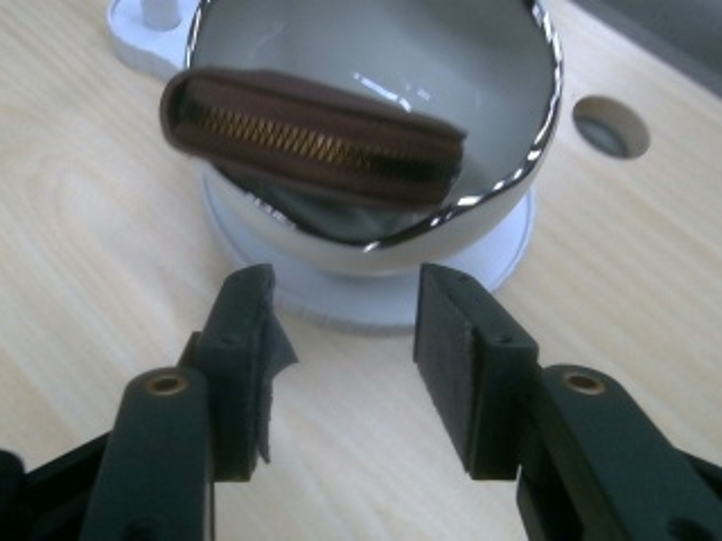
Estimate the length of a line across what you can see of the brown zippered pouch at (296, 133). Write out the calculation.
True size: about 8.6 cm
Edge pixels: (164, 99), (454, 174)
Apparent size = sqrt((454 - 164)^2 + (174 - 99)^2) = 300 px
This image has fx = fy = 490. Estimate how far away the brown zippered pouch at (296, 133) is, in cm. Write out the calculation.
Distance from the camera = focal length * true size / apparent size = 490 * 8.6 / 300 = 14.0 cm
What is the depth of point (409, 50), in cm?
21.5
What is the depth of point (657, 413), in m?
0.22
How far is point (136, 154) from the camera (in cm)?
24.8
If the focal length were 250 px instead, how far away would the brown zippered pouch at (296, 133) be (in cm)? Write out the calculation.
Distance from the camera = focal length * true size / apparent size = 250 * 8.6 / 300 = 7.2 cm
